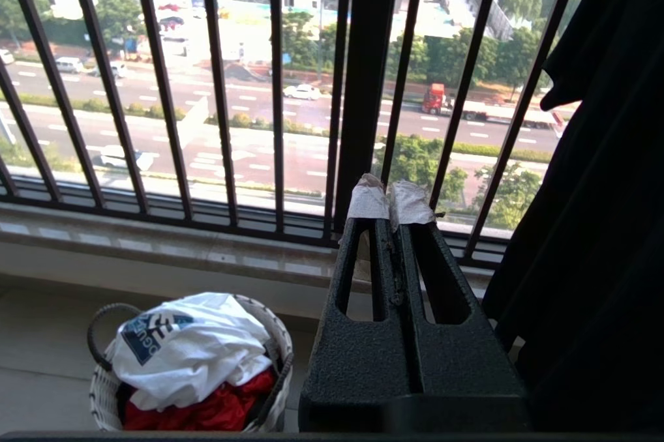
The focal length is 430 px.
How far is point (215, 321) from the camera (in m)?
0.816
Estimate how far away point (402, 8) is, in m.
0.805
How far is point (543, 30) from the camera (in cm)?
79.1
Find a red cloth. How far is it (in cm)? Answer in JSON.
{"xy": [206, 413], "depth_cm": 75.0}
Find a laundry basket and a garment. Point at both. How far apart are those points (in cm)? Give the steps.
Laundry basket: pixel (105, 389), depth: about 82.8 cm
Garment: pixel (194, 347), depth: about 76.8 cm
Gap in the image plane: about 22.2 cm
Depth gap = 82.8 - 76.8 = 6.0 cm
Distance = sqrt(gap in the image plane^2 + depth gap^2) = sqrt(22.2^2 + 6.0^2) = 23.0 cm
